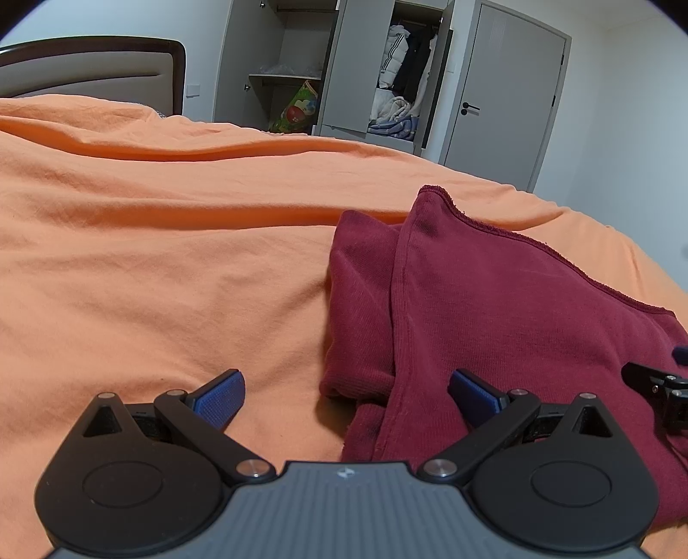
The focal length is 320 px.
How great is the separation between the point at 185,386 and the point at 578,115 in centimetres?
320.1

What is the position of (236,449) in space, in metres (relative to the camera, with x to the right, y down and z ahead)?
(-0.028, 0.036, 0.068)

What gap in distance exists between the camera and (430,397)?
133 mm

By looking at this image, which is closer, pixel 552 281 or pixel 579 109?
pixel 552 281

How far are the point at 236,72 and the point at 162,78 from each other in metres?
1.166

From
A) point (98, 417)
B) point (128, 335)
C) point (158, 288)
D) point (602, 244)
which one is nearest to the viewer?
point (98, 417)

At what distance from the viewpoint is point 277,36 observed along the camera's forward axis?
2.447 meters

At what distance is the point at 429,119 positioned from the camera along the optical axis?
211.7 cm

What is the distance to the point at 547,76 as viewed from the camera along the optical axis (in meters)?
1.842

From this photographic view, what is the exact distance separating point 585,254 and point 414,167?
0.363m

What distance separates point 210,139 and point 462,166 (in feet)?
8.164

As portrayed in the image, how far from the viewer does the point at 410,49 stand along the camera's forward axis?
2125mm

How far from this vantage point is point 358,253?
0.211 metres

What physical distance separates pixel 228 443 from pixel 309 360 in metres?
0.085

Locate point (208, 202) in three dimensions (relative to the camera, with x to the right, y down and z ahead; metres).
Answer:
(-0.113, -0.077, 0.228)

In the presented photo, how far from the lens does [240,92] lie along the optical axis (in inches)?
94.51

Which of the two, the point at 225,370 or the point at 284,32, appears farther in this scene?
the point at 284,32

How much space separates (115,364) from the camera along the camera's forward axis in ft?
0.354

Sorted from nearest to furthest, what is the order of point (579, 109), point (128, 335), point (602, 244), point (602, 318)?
point (128, 335) < point (602, 318) < point (602, 244) < point (579, 109)

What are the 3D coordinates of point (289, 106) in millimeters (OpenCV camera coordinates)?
(-570, -1796, 2547)

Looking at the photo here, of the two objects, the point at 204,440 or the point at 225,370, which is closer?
the point at 204,440

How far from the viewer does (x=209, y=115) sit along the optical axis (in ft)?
7.108

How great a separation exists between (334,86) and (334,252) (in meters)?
2.752
